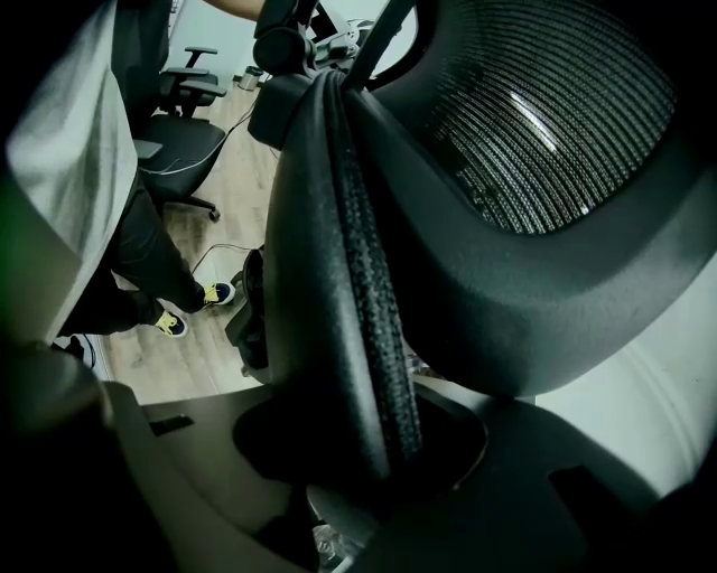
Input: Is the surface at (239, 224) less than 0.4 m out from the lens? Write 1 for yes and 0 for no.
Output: 0
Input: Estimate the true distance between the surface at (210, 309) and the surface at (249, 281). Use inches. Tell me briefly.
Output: Straight-line distance, the surface at (210, 309) to the surface at (249, 281): 28.8 in.
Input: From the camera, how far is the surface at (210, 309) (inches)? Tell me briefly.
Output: The distance from the camera to the surface at (210, 309) is 28.6 in.
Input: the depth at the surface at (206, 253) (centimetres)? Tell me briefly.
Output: The surface at (206, 253) is at a depth of 76.9 cm.
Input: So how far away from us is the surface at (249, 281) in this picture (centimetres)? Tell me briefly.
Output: The z-distance from the camera to the surface at (249, 281) is 30.3 cm.
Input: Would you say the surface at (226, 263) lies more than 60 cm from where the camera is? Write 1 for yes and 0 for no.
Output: 1
